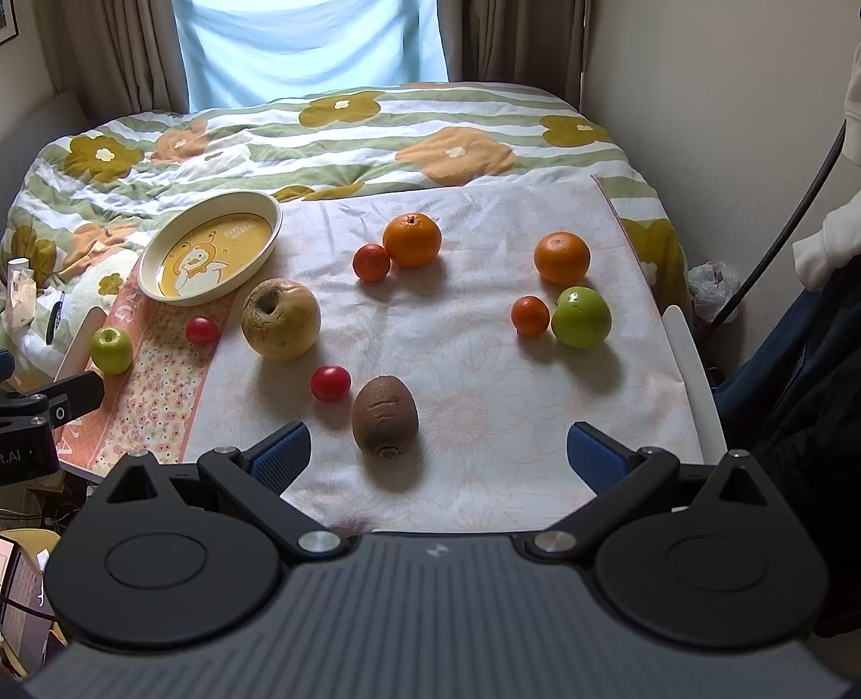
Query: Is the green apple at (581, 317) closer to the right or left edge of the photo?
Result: Right.
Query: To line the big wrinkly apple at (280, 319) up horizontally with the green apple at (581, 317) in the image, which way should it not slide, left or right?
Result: Left.
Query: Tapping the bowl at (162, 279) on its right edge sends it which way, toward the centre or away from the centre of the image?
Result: Away from the centre.
